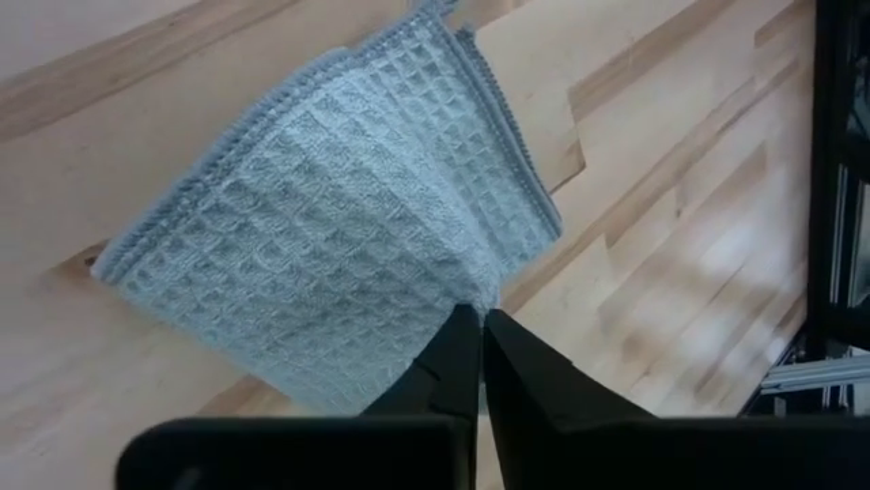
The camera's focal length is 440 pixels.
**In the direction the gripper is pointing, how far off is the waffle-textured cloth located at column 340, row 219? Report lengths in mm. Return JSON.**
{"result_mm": 12}

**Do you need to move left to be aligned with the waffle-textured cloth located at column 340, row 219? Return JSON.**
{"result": true}

